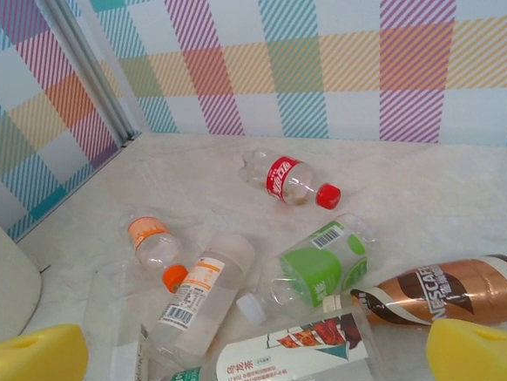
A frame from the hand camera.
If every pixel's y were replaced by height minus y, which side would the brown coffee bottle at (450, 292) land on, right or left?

Right

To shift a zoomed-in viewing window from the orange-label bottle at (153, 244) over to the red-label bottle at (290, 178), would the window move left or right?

Right

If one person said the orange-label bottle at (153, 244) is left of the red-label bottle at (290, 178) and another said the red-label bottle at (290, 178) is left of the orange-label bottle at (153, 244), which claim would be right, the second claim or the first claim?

The first claim

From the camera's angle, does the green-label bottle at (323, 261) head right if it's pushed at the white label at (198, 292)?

No

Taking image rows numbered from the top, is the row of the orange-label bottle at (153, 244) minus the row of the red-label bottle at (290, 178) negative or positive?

Positive

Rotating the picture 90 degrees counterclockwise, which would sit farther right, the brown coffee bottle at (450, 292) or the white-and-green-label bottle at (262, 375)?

The white-and-green-label bottle

